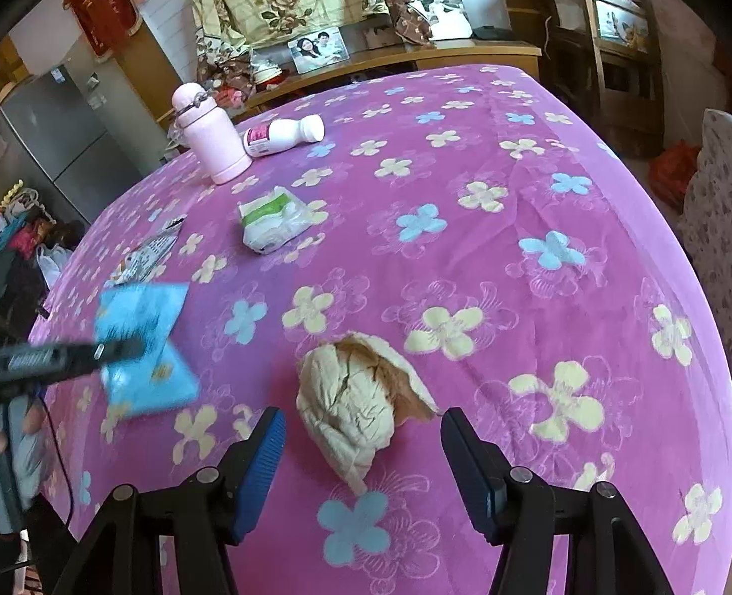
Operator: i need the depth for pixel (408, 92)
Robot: 43.9 centimetres.
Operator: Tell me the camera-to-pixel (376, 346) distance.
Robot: 12.4 centimetres.
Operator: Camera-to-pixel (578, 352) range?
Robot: 13.3 centimetres.
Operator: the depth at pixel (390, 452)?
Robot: 13.3 centimetres.
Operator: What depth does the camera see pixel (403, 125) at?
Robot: 34.6 centimetres.
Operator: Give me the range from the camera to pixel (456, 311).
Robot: 16.9 centimetres.
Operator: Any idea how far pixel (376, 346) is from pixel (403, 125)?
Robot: 32.9 centimetres.
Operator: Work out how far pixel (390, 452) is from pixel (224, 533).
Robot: 9.5 centimetres.
